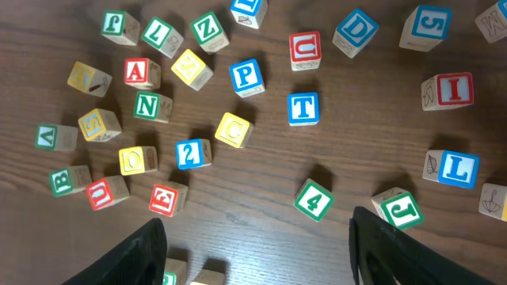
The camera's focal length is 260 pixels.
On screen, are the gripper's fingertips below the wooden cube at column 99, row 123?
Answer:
Yes.
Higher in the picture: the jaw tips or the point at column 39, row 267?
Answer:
The jaw tips are higher in the picture.
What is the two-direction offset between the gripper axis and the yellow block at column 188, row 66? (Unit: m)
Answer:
Shift 0.069 meters left and 0.029 meters up.
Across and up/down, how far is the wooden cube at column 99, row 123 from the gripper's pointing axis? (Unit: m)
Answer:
It's 0.179 meters left and 0.034 meters down.
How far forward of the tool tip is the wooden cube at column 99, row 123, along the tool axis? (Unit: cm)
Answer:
Roughly 20.7 centimeters.
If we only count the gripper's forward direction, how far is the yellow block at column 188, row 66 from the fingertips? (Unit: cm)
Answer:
I'd say 21.8 centimeters.
